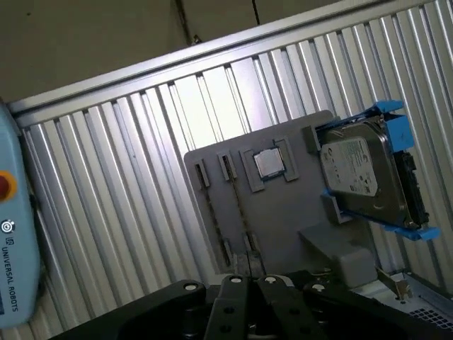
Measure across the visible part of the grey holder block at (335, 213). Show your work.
Actual size ≈ 4.5 cm
Opposite edges: (321, 197), (344, 223)
Apparent size = sqrt((344 - 321)^2 + (223 - 197)^2) = 35 px
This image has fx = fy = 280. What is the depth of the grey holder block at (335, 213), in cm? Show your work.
Depth = focal length * actual size / apparent size = 280 * 4.5 / 35 = 36.0 cm
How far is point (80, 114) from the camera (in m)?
0.37
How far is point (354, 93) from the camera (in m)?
0.38
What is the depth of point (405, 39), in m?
0.38
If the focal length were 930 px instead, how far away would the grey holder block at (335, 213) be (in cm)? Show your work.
Depth = focal length * actual size / apparent size = 930 * 4.5 / 35 = 119.6 cm
